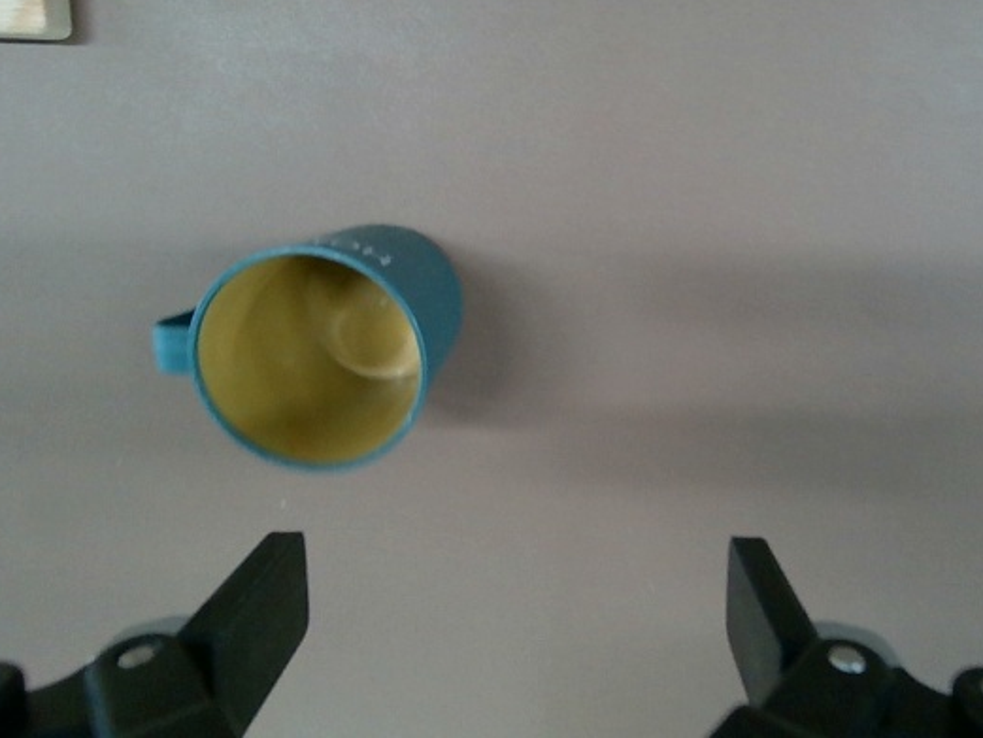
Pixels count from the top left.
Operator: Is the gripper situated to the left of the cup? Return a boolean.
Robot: false
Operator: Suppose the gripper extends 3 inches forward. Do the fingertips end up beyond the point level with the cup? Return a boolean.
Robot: false
